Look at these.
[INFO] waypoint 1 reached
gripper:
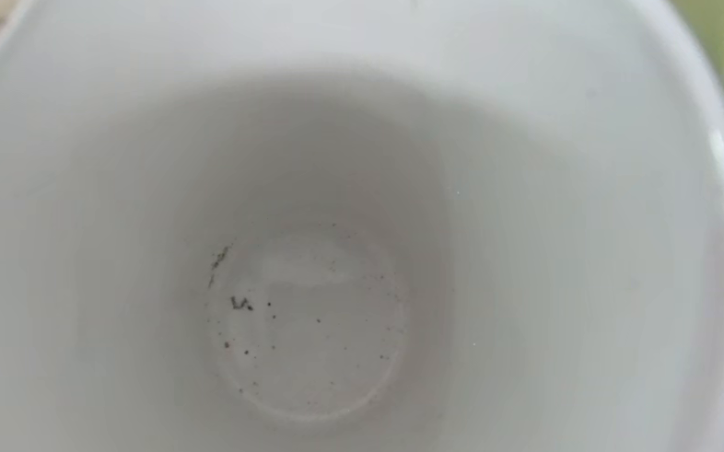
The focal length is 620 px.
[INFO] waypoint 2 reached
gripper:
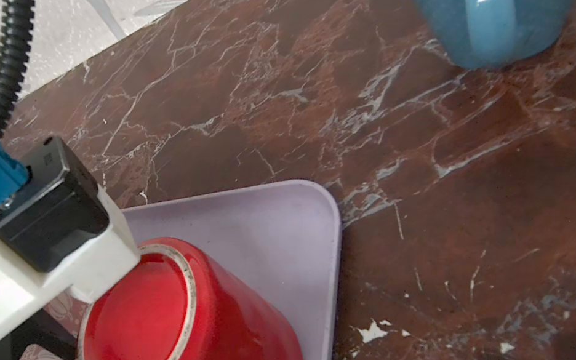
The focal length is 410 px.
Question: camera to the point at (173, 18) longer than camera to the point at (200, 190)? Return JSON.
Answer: {"estimate": true}

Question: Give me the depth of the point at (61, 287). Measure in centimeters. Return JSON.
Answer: {"estimate_cm": 12.4}

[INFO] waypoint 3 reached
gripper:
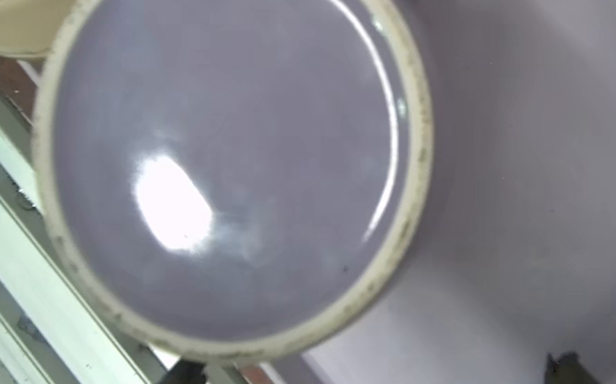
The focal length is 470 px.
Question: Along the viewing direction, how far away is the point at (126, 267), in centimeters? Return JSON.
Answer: {"estimate_cm": 9.1}

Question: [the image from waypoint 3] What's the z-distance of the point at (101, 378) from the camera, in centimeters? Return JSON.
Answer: {"estimate_cm": 20.2}

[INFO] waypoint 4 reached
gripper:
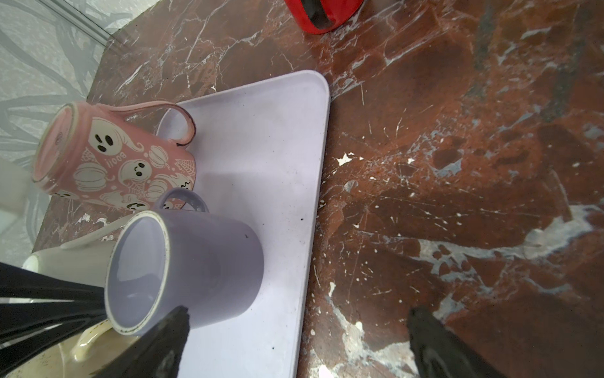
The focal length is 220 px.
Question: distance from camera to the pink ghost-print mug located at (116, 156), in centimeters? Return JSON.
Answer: {"estimate_cm": 19.9}

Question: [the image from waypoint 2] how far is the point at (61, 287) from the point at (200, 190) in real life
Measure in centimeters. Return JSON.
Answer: {"estimate_cm": 21.0}

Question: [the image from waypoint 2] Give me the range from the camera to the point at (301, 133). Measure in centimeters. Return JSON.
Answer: {"estimate_cm": 31.8}

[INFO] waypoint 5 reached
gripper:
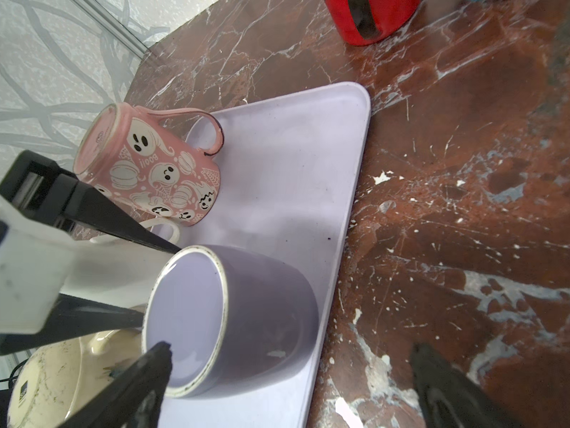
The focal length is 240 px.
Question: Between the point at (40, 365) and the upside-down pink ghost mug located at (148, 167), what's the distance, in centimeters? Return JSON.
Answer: {"estimate_cm": 18.0}

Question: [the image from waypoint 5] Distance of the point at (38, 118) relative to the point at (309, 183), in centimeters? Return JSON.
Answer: {"estimate_cm": 74.2}

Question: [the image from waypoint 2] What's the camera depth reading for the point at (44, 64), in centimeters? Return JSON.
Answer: {"estimate_cm": 66.6}

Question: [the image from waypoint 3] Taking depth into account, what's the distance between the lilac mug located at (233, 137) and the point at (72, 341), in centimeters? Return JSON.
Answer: {"estimate_cm": 15.3}

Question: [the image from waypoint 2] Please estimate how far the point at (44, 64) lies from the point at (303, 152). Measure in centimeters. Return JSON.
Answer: {"estimate_cm": 58.8}

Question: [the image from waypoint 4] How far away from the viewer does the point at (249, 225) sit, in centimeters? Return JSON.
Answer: {"estimate_cm": 21.8}

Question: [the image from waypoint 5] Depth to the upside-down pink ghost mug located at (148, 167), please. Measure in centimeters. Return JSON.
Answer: {"estimate_cm": 23.0}

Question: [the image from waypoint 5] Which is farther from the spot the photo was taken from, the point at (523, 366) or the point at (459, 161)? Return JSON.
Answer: {"estimate": "point at (459, 161)"}

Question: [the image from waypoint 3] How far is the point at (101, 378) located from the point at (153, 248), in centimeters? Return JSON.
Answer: {"estimate_cm": 13.5}

